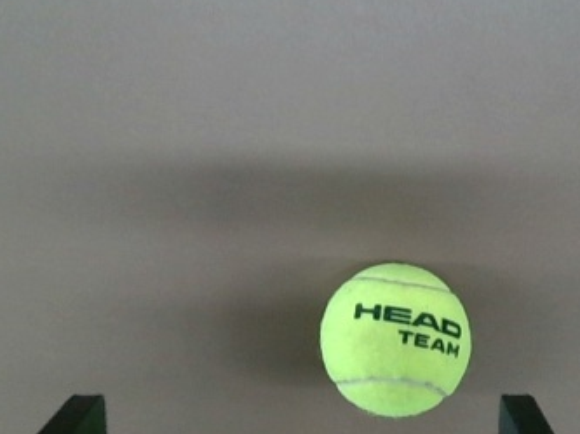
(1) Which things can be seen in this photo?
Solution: A tennis ball, a plain grey surface with soft shadows, and two dark gripper tips.
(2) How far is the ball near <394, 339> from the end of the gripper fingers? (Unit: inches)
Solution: 4.5
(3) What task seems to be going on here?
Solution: The gripper may be getting ready to pick up the tennis ball.
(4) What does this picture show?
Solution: A yellow-green tennis ball marked "HEAD TEAM" rests on a plain grey surface, with two dark gripper tips at the bottom edge of the view.
